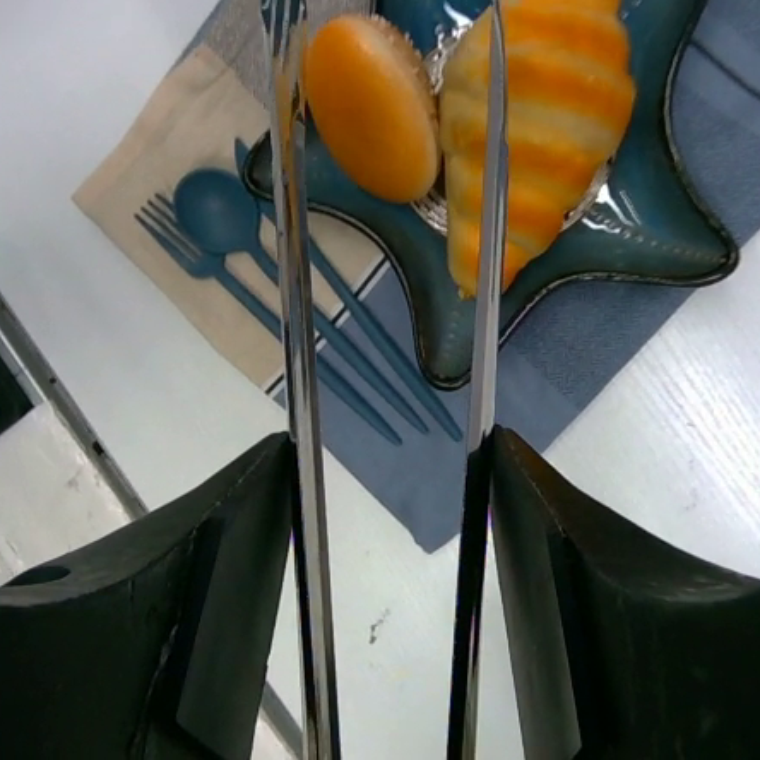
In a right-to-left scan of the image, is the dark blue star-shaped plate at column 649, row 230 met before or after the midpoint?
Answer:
before
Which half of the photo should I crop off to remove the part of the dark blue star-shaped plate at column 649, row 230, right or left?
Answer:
right
